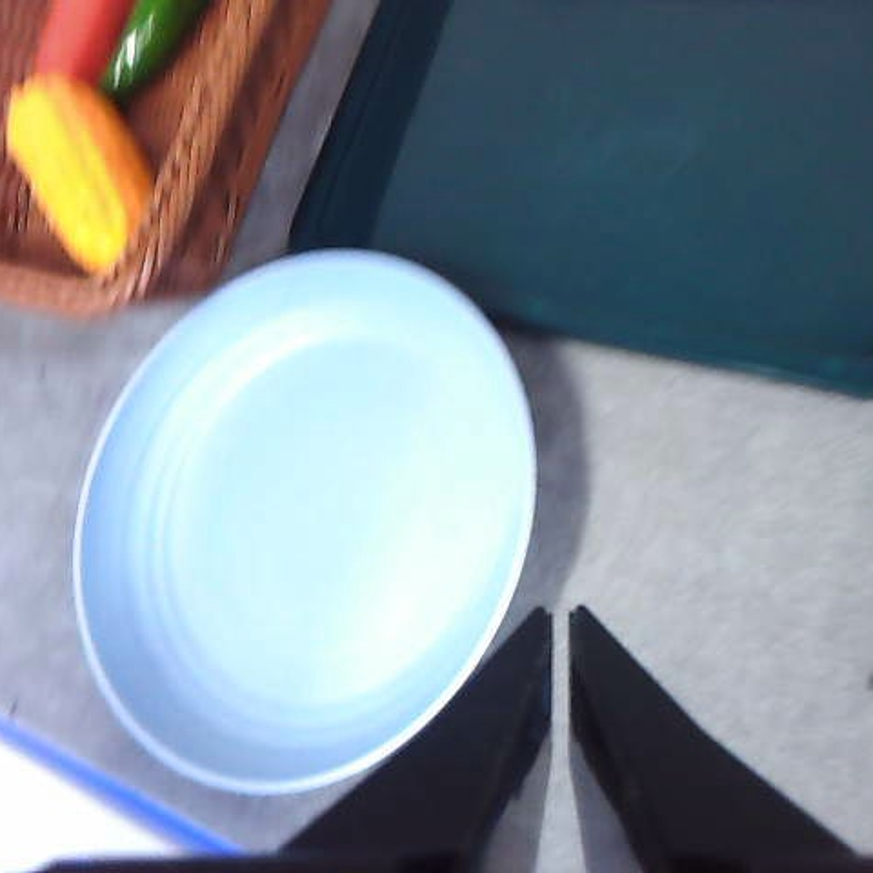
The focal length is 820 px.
Does the TCP fall short of the plate at <308, 517> after 11 centimetres along its heading? Write 1 for yes and 0 for no. 1
By how much, and which way, is the plate at <308, 517> off to the side of the gripper? Roughly is fine. left by 10 centimetres
